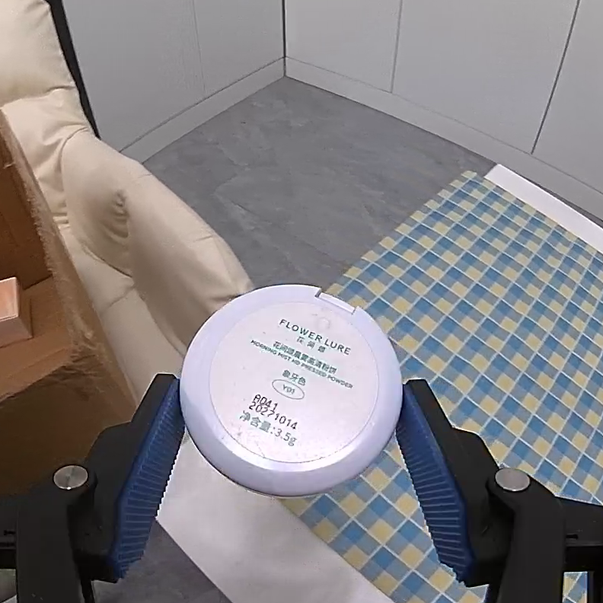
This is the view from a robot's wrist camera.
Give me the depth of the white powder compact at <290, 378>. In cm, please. 11.2 cm
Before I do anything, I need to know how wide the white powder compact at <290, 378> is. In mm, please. 55 mm
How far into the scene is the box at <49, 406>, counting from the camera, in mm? 200 mm
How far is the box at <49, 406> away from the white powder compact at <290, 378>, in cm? 15.2 cm
